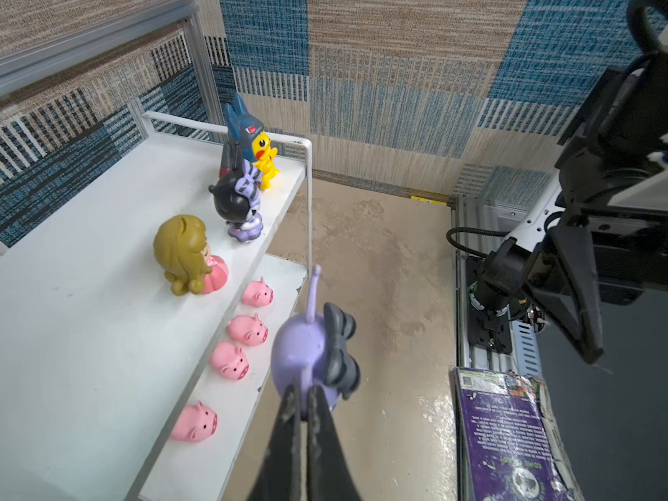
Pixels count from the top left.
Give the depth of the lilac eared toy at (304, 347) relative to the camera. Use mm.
108 millimetres
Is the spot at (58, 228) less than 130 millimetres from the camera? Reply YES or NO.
NO
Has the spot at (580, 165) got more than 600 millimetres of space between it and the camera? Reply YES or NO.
NO
